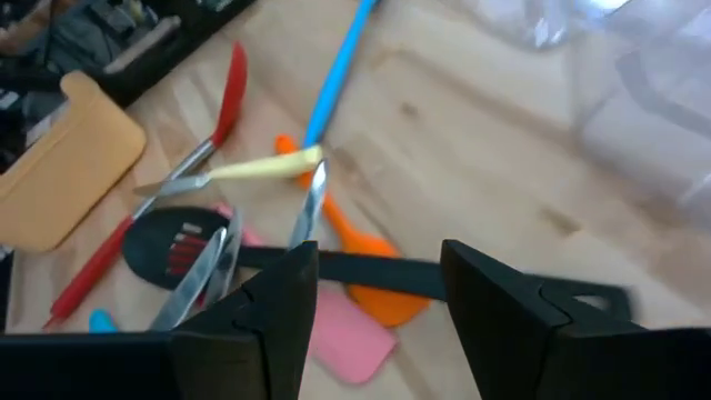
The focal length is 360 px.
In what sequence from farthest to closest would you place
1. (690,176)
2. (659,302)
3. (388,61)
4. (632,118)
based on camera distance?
(388,61), (632,118), (690,176), (659,302)

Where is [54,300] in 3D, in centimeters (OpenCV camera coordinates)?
(-30.6, 10.3, 36.6)

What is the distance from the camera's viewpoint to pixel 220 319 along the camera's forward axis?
0.201 feet

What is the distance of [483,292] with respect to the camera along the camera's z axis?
81 mm

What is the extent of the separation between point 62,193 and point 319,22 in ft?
1.132

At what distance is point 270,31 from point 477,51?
28.2 cm

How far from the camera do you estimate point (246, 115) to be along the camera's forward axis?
0.390 meters

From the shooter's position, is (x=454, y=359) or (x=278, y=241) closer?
(x=454, y=359)

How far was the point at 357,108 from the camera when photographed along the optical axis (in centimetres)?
32.4

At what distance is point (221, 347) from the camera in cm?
4.3

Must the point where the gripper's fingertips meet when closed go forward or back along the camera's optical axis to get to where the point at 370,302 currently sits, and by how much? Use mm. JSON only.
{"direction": "forward", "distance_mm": 118}

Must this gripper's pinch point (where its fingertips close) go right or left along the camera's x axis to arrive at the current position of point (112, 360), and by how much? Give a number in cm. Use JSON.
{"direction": "left", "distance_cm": 3.3}

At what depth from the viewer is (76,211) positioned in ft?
1.336

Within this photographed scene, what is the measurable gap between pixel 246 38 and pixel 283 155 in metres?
0.265

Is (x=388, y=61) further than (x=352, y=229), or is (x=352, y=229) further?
(x=388, y=61)

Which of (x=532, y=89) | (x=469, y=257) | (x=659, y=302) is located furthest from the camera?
(x=532, y=89)

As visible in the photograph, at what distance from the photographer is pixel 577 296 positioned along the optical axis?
7.25 inches

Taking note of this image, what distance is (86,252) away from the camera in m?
0.385

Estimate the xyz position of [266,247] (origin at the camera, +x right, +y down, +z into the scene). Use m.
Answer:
(-0.067, 0.035, 0.274)

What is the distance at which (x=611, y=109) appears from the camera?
22.7 centimetres

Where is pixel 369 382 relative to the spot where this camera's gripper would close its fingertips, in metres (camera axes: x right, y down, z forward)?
(-0.002, 0.086, 0.097)

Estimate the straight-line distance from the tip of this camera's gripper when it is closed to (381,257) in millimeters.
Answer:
125

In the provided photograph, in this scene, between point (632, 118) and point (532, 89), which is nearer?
point (632, 118)

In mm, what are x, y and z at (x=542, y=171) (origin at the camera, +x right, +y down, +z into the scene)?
(119, -18, 226)

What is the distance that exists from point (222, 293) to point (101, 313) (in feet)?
0.465

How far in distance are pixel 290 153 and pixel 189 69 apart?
30.5cm

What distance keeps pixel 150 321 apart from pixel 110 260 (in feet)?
0.325
